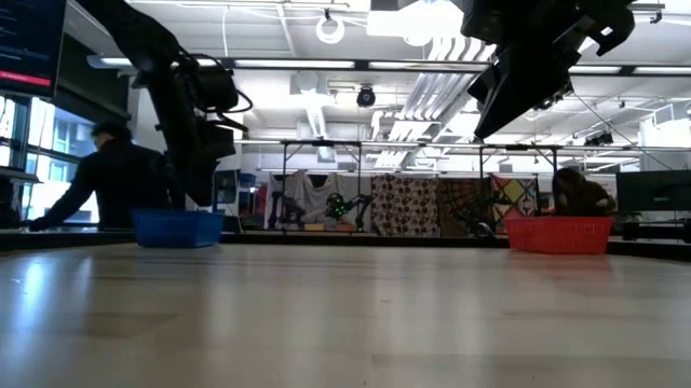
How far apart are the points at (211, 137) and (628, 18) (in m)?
0.532
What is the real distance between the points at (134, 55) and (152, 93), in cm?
5.9
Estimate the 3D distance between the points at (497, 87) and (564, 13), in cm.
7.9
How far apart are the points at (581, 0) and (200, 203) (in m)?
0.561
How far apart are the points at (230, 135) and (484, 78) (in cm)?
42.1
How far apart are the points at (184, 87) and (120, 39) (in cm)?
10.3
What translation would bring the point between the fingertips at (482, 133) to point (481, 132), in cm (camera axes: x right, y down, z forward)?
-0.2, 0.0, -0.4
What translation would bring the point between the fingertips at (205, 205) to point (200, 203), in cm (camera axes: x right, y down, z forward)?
-0.9, -0.4, 0.0
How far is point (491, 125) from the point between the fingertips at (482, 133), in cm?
1.1
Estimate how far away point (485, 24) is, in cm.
33.8
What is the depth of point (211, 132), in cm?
57.9
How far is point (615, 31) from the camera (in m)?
0.244
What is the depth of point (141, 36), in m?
0.501
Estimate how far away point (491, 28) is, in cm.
34.2
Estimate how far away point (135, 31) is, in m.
0.496
